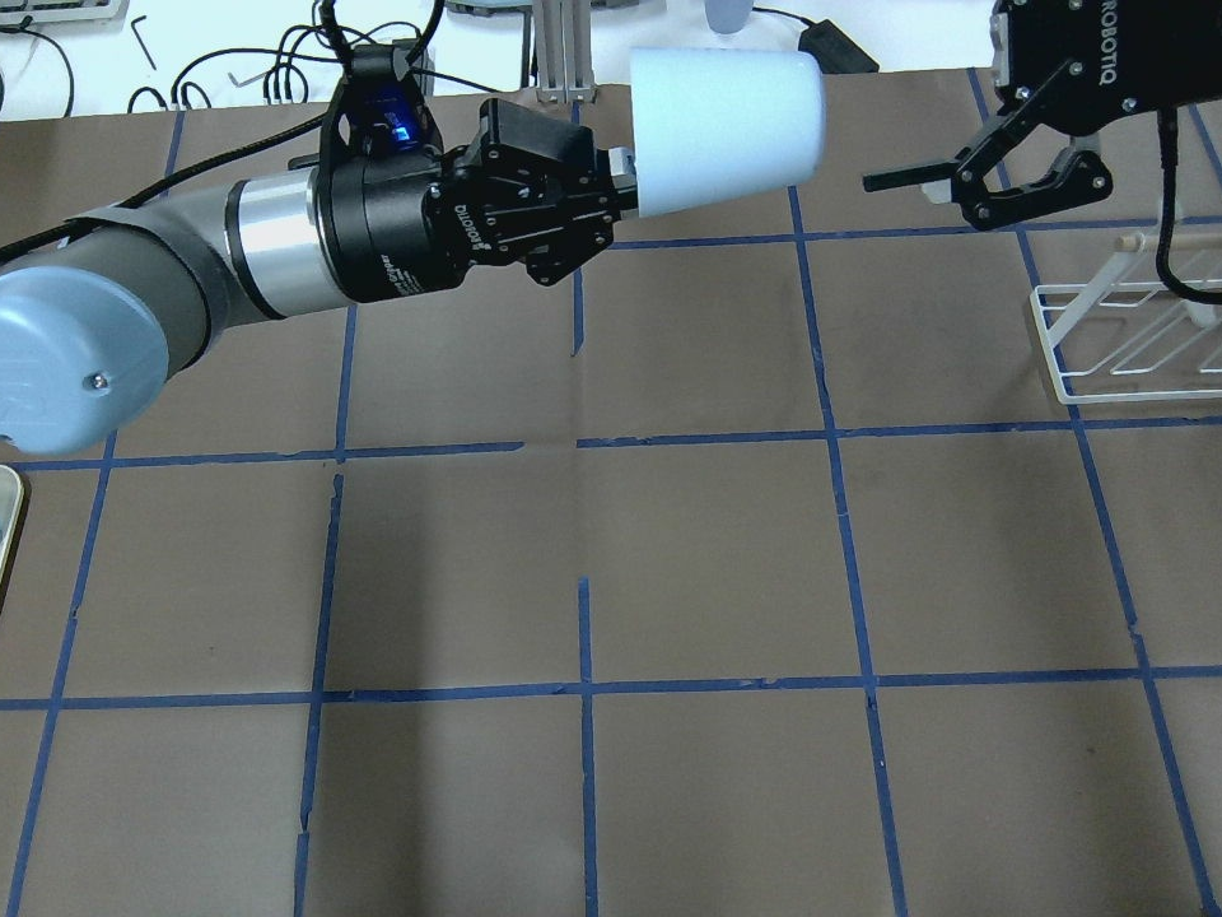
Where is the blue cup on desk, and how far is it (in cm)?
(722, 15), 118.7 cm
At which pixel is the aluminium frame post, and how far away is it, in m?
(563, 60), 1.005 m
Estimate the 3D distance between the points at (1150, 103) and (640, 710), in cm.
57.3
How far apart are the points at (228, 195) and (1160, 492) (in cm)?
83.8
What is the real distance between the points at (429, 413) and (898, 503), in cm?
46.5
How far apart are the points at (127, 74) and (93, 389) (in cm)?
109.3
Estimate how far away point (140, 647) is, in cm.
82.7
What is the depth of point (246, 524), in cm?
86.7
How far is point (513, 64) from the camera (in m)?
1.203
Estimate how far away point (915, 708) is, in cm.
76.6
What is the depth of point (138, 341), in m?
0.383
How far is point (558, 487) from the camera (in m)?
0.866
